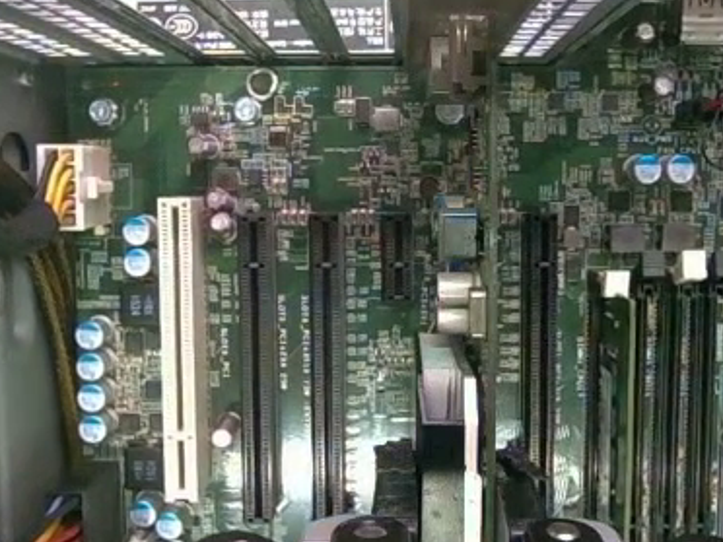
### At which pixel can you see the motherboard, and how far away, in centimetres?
379,144, 22.0 cm

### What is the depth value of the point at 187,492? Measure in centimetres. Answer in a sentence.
It's roughly 22.1 cm from the lens.

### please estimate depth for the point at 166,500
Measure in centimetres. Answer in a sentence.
That's 22.2 cm.

